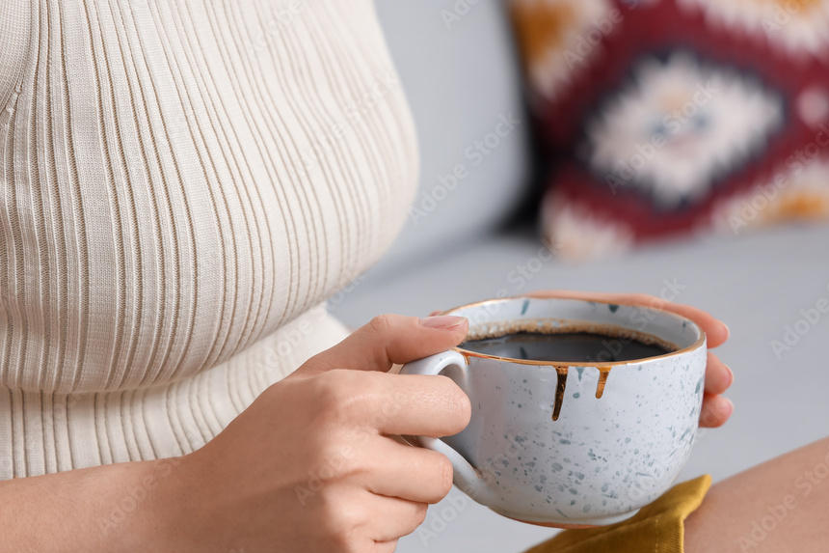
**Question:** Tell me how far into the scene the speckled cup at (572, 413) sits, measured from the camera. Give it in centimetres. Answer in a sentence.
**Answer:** The range from the camera to the speckled cup at (572, 413) is 46.5 centimetres.

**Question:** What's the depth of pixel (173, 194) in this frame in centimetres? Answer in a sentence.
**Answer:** The depth of pixel (173, 194) is 52.6 centimetres.

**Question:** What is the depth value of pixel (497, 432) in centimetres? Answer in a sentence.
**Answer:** The scene depth at pixel (497, 432) is 47.8 centimetres.

